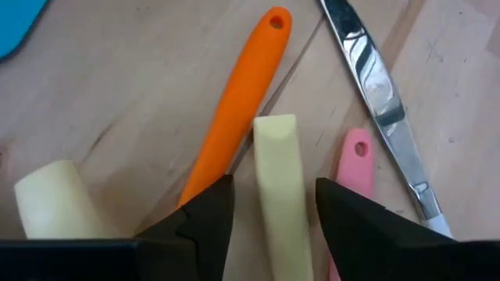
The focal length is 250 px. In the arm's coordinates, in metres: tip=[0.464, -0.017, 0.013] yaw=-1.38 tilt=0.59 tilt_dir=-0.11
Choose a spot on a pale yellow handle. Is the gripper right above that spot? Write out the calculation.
Pale yellow handle: at (278, 172)
Where the gripper would land: (275, 187)
Gap right in the picture ≈ -0.002 m
Gap up in the picture ≈ 0.004 m
Picture right, in the arm's axes = (cos(yaw), sin(yaw)) = (cos(-1.38), sin(-1.38)) = (0.190, -0.982)
Picture up, in the arm's axes = (-sin(yaw), cos(yaw)) = (0.982, 0.190)
Move = gap right × picture right + gap up × picture up = -0.002 × (0.190, -0.982) + 0.004 × (0.982, 0.190) = (0.004, 0.003) m
New position = tip + move = (0.464, -0.017) + (0.004, 0.003) = (0.468, -0.014) m
Length of the move = √(0.004² + 0.003²) = 0.005 m
Lined up (within 0.02 m)? 0.005 < 0.02, so yes
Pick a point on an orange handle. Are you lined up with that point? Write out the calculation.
Orange handle: at (243, 101)
Where the gripper would land: (275, 187)
Gap right in the picture ≈ -0.016 m
Gap up in the picture ≈ 0.033 m
Picture right, in the arm's axes = (cos(yaw), sin(yaw)) = (cos(-1.38), sin(-1.38)) = (0.190, -0.982)
Picture up, in the arm's axes = (-sin(yaw), cos(yaw)) = (0.982, 0.190)
Move = gap right × picture right + gap up × picture up = -0.016 × (0.190, -0.982) + 0.033 × (0.982, 0.190) = (0.029, 0.022) m
New position = tip + move = (0.464, -0.017) + (0.029, 0.022) = (0.493, 0.005) m
Length of the move = √(0.029² + 0.022²) = 0.036 m
Lined up (within 0.02 m)? 0.036 ≥ 0.02, so no
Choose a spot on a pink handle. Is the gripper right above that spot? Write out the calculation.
Pink handle: at (355, 159)
Where the gripper would land: (275, 187)
Gap right in the picture ≈ 0.034 m
Gap up in the picture ≈ 0.011 m
Picture right, in the arm's axes = (cos(yaw), sin(yaw)) = (cos(-1.38), sin(-1.38)) = (0.190, -0.982)
Picture up, in the arm's axes = (-sin(yaw), cos(yaw)) = (0.982, 0.190)
Move = gap right × picture right + gap up × picture up = 0.034 × (0.190, -0.982) + 0.011 × (0.982, 0.190) = (0.017, -0.031) m
New position = tip + move = (0.464, -0.017) + (0.017, -0.031) = (0.481, -0.048) m
Length of the move = √(0.017² + (-0.031)²) = 0.035 m
Lined up (within 0.02 m)? 0.035 ≥ 0.02, so no
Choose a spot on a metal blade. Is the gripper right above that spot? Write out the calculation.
Metal blade: at (375, 86)
Where the gripper would land: (275, 187)
Gap right in the picture ≈ 0.045 m
Gap up in the picture ≈ 0.045 m
Picture right, in the arm's axes = (cos(yaw), sin(yaw)) = (cos(-1.38), sin(-1.38)) = (0.190, -0.982)
Picture up, in the arm's axes = (-sin(yaw), cos(yaw)) = (0.982, 0.190)
Move = gap right × picture right + gap up × picture up = 0.045 × (0.190, -0.982) + 0.045 × (0.982, 0.190) = (0.053, -0.036) m
New position = tip + move = (0.464, -0.017) + (0.053, -0.036) = (0.517, -0.053) m
Length of the move = √(0.053² + (-0.036)²) = 0.064 m
Lined up (within 0.02 m)? 0.064 ≥ 0.02, so no
